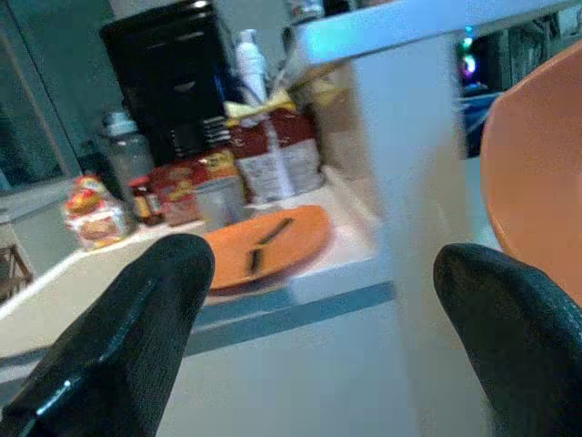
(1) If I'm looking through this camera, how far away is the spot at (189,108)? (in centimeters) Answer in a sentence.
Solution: It's roughly 86.5 centimetres from the lens.
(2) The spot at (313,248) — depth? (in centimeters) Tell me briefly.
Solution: Looks like 41.8 centimetres.
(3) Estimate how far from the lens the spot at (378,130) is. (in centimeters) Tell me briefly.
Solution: Close to 34.7 centimetres.
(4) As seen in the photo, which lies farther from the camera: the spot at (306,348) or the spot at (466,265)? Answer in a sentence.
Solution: The more distant is the spot at (306,348).
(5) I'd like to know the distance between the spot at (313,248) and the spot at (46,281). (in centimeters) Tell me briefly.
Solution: Looks like 49.9 centimetres.
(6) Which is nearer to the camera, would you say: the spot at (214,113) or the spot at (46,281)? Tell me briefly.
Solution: The spot at (46,281).
